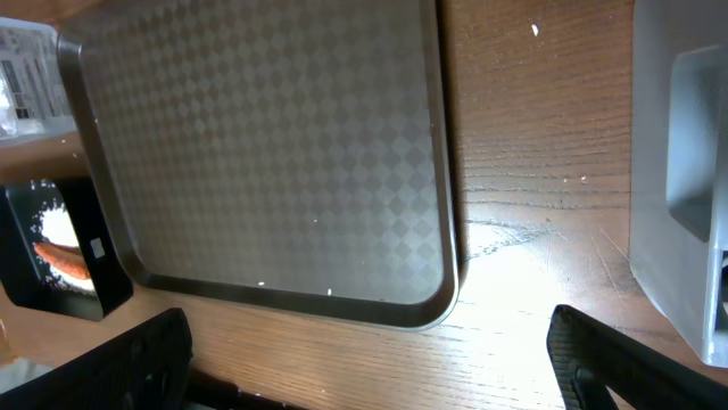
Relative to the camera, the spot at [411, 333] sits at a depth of 30.5 cm.
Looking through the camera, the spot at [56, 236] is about 52.3 cm away.
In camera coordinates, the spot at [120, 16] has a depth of 34.7 cm.
